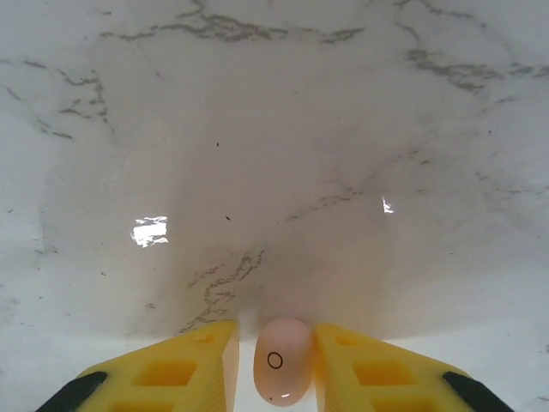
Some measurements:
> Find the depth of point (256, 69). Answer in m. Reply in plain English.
I'd estimate 0.063 m.
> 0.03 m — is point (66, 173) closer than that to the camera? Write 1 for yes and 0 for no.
0
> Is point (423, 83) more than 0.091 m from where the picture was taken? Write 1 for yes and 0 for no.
0
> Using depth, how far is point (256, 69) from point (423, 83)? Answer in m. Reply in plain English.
Just about 0.032 m.
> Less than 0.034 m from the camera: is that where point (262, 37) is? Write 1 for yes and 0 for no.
0
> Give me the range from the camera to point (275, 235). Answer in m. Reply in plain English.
Somewhere near 0.080 m.
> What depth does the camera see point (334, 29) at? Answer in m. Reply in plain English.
About 0.060 m from the camera.
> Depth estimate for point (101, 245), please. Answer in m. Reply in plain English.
Looks like 0.082 m.
